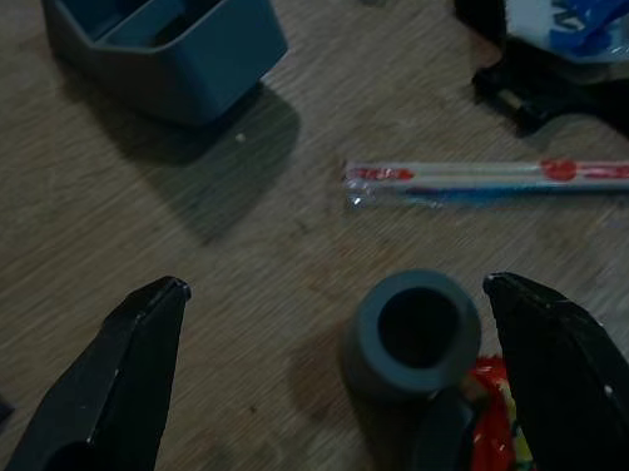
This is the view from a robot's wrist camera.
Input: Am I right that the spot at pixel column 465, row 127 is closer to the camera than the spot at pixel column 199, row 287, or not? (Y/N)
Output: N.
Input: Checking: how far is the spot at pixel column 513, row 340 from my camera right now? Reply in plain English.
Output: From where the picture was taken, the spot at pixel column 513, row 340 is about 0.100 m away.
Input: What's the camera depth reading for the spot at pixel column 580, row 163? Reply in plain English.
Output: The picture puts the spot at pixel column 580, row 163 at a depth of 0.177 m.
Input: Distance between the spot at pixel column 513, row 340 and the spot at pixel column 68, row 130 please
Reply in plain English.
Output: distance from the spot at pixel column 513, row 340 to the spot at pixel column 68, row 130 is roughly 0.180 m
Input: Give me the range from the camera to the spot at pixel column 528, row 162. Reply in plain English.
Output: The spot at pixel column 528, row 162 sits 0.178 m from the camera.
